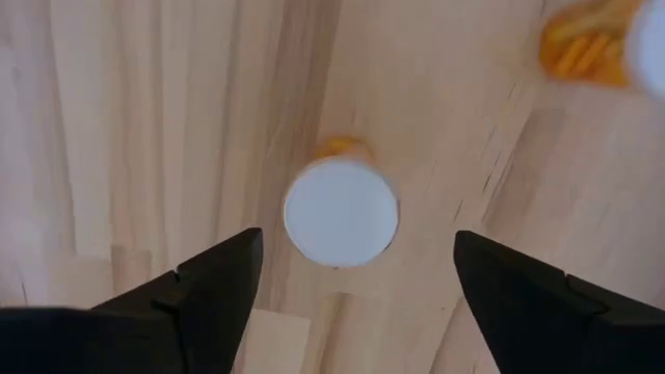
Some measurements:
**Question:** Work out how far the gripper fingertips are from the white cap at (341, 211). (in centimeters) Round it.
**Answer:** 3 centimeters

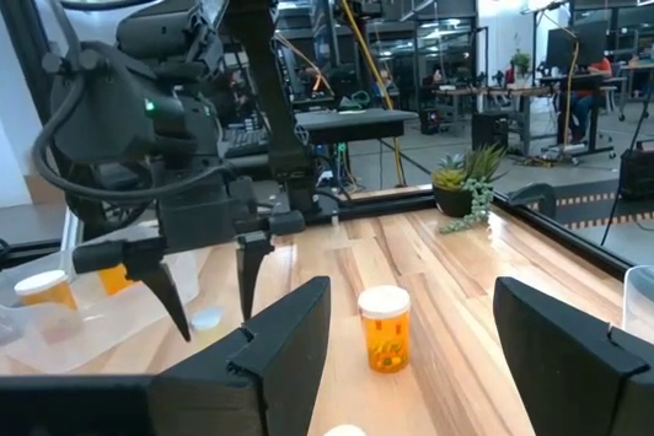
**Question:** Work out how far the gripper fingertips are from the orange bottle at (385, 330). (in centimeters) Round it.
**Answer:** 25 centimeters

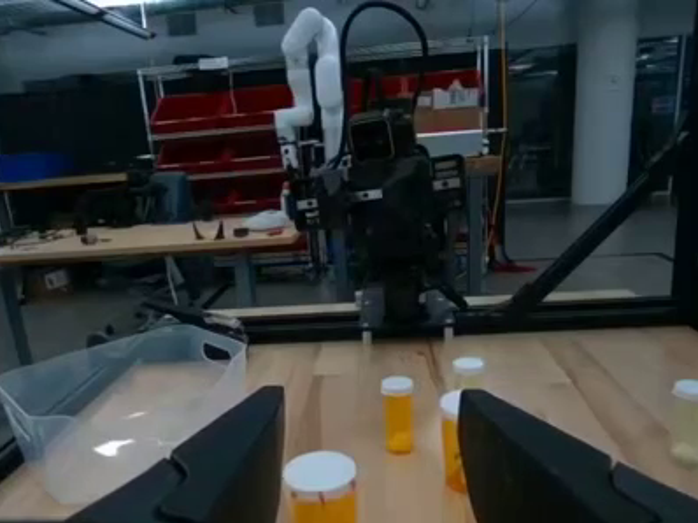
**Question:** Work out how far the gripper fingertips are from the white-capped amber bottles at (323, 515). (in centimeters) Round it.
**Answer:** 25 centimeters

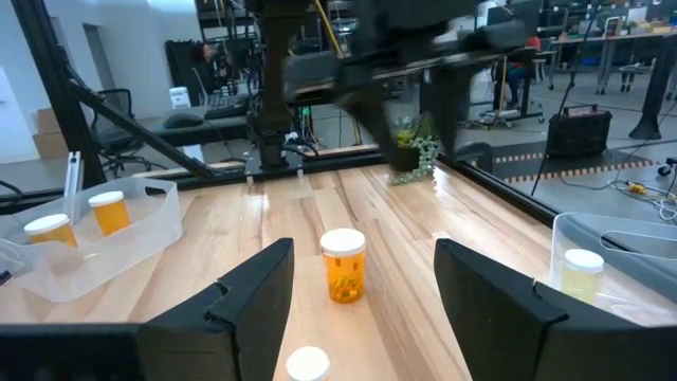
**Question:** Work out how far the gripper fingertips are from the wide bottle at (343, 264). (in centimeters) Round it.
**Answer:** 24 centimeters

